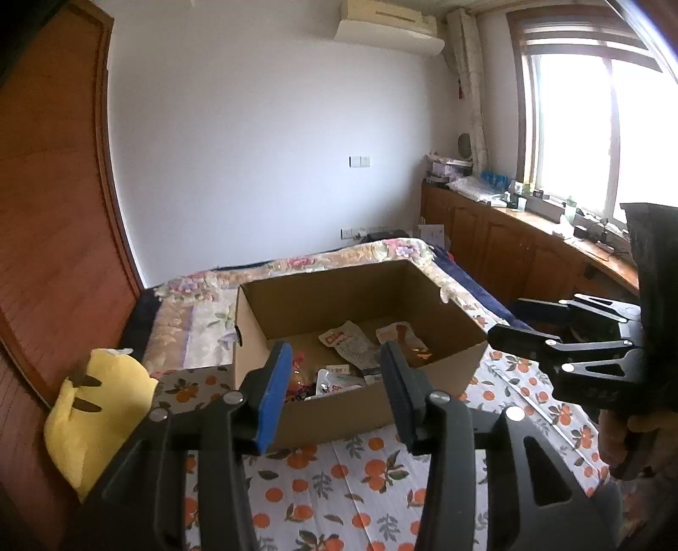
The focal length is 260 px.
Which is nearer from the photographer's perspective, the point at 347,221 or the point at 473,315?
the point at 473,315

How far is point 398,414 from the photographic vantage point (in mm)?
76

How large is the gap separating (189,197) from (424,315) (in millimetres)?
1863

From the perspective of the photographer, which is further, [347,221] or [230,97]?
[347,221]

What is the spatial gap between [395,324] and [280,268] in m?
0.902

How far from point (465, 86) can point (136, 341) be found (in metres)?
2.562

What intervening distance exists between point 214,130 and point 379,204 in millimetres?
1437

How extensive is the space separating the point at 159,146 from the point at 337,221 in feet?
5.081

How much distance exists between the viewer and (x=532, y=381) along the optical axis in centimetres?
33.4

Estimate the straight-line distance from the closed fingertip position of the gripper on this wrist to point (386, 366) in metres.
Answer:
0.037

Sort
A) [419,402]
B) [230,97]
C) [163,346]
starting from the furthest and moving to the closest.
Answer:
[230,97] > [163,346] > [419,402]

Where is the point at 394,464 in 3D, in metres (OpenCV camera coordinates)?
(0.071, 0.226, 0.259)

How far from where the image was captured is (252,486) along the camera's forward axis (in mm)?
230

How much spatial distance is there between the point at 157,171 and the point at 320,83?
1.354m

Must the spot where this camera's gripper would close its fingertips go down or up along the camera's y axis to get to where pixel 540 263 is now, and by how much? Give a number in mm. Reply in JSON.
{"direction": "up", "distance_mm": 135}

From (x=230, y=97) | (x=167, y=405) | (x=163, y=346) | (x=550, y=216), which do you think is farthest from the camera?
(x=230, y=97)

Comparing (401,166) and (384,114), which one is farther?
(401,166)

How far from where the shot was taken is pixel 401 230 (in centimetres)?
225.3

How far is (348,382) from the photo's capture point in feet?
1.185

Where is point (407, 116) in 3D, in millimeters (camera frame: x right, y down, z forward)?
(571, -1353, 1772)

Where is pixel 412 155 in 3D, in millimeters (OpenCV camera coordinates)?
(636, -1067, 1958)

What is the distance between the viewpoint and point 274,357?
0.352 feet

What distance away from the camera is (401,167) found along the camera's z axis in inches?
78.19

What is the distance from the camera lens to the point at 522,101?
115.6 cm

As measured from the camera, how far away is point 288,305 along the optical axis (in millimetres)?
439

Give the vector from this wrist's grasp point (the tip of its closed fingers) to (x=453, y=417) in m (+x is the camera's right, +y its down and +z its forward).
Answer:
(0.033, 0.004, -0.069)

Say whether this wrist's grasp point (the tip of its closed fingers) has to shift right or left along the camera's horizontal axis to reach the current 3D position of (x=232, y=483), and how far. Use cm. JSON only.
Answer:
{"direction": "left", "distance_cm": 2.5}
